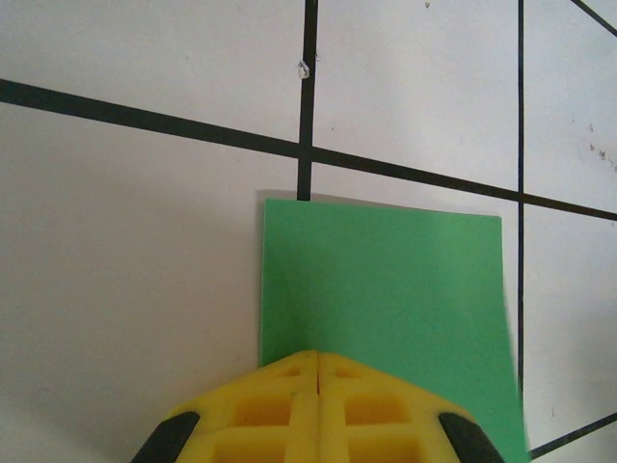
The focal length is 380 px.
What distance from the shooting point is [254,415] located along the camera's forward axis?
0.073m

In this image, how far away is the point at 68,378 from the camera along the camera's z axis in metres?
0.069

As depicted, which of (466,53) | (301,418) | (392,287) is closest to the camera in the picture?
(301,418)

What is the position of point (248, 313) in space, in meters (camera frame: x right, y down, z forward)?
(-0.013, 0.018, 0.087)

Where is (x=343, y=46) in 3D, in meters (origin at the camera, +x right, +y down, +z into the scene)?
(0.010, -0.052, 0.105)

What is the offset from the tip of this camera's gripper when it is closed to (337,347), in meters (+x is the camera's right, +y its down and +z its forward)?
(0.007, -0.004, 0.006)

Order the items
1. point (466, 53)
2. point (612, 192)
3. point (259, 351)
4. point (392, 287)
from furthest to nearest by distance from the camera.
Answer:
point (612, 192), point (466, 53), point (392, 287), point (259, 351)

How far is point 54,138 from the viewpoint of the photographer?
0.225 ft

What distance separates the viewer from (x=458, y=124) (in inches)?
5.13

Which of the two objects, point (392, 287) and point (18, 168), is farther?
point (392, 287)

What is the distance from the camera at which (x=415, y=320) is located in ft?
0.378

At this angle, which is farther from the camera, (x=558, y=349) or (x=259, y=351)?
(x=558, y=349)

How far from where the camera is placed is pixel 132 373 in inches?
2.92

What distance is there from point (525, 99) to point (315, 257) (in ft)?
0.394

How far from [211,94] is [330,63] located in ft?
0.118

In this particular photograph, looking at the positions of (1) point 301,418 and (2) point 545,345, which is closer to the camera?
(1) point 301,418

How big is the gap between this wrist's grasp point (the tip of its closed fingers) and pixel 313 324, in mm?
12

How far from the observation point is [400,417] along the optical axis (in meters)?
0.068

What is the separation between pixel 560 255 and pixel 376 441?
5.82 inches

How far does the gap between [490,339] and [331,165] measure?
0.087 m

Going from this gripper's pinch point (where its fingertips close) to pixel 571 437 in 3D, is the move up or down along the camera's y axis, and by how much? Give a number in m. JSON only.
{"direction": "down", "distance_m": 0.054}

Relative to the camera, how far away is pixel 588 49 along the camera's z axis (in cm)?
18.6

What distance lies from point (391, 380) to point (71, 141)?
76mm

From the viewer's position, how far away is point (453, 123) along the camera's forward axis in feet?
0.422

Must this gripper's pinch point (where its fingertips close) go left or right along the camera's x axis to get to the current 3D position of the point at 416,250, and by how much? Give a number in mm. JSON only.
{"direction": "right", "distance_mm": 32}

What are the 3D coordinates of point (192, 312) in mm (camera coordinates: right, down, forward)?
(-24, 17, 81)
